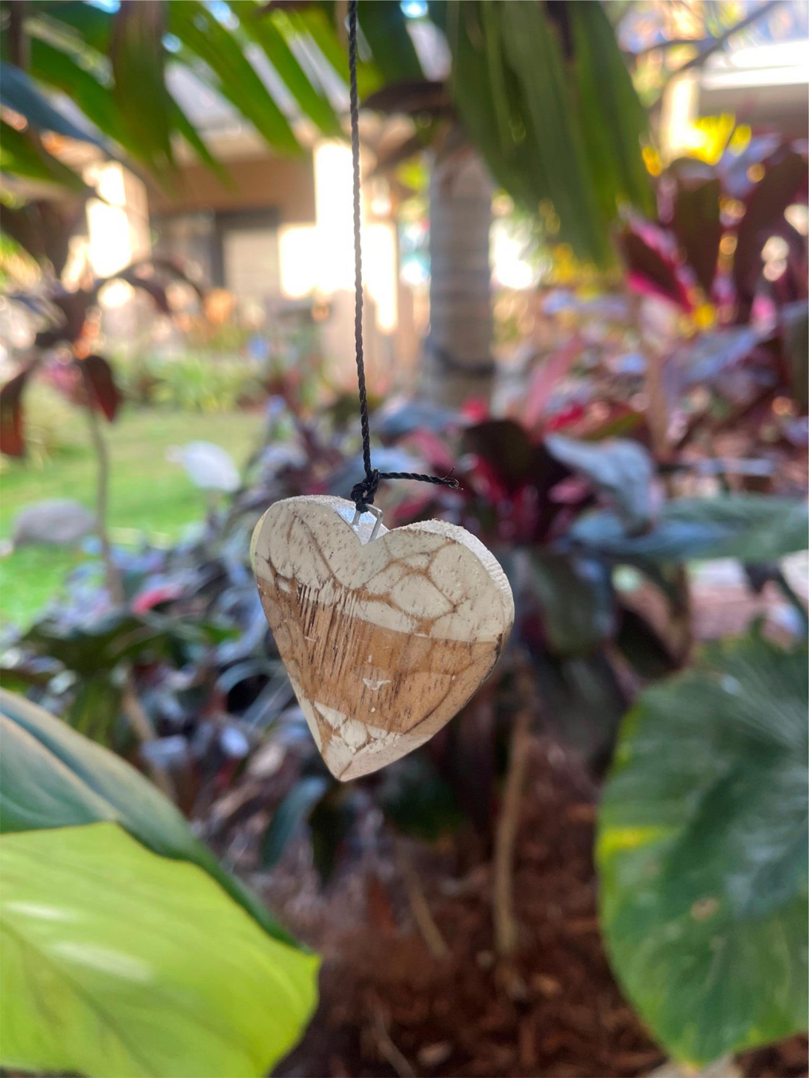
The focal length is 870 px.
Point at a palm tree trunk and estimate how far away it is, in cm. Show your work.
Position in the image: (459, 276)
Edges: (456, 406), (459, 129)
Span in the image = sqrt((459 - 456)**2 + (406 - 129)**2) = 277 px
True span ~ 55.8 cm
Depth = focal length * true span / span in the image = 870 * 55.8 / 277 = 175.3 cm
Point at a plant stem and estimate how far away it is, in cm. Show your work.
Position in the image: (118, 589)
Edges: (79, 366), (166, 796)
Span in the image = sqrt((166 - 79)**2 + (796 - 366)**2) = 439 px
True span ~ 83.4 cm
Depth = focal length * true span / span in the image = 870 * 83.4 / 439 = 165.3 cm
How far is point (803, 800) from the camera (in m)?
1.230
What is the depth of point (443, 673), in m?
0.741
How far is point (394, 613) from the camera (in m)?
0.737
